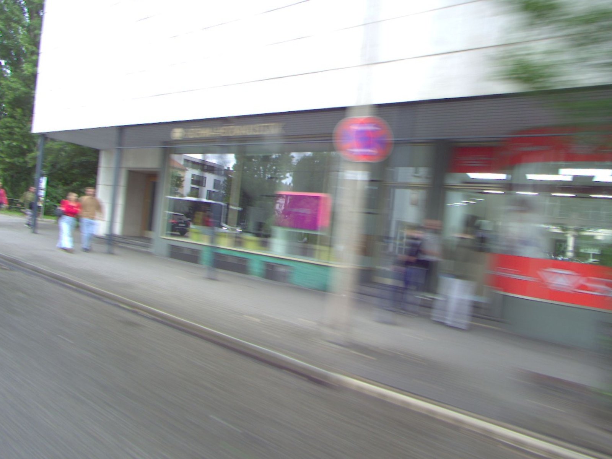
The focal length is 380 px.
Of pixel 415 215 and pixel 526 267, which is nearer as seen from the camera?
pixel 526 267

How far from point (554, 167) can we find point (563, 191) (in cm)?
258

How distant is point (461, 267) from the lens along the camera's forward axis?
21.2ft

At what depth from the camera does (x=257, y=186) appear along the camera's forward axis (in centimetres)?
1476

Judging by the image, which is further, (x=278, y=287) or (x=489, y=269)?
(x=278, y=287)

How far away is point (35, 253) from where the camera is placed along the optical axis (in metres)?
10.1

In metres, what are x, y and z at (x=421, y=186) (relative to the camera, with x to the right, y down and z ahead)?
(2.71, -0.97, 8.74)

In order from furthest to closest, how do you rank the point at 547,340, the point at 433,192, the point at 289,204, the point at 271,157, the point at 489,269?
the point at 271,157
the point at 289,204
the point at 433,192
the point at 489,269
the point at 547,340

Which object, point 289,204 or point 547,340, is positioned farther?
point 289,204

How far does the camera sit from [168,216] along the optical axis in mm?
12743

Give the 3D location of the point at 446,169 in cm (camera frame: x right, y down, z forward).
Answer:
(311, -128, 822)

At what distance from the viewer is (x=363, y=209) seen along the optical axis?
42.6 ft

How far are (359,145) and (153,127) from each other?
781 cm

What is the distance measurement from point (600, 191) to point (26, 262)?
1279 cm

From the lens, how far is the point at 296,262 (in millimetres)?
9458

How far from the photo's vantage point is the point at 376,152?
509cm

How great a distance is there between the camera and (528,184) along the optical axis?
350 inches

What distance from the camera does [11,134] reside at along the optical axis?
26253mm

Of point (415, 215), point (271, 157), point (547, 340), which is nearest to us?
point (547, 340)

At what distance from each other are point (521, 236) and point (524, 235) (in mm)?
77

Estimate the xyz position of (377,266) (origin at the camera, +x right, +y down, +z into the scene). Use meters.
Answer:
(1.79, 0.87, 9.27)

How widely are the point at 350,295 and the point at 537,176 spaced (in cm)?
485

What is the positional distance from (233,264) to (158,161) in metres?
5.84
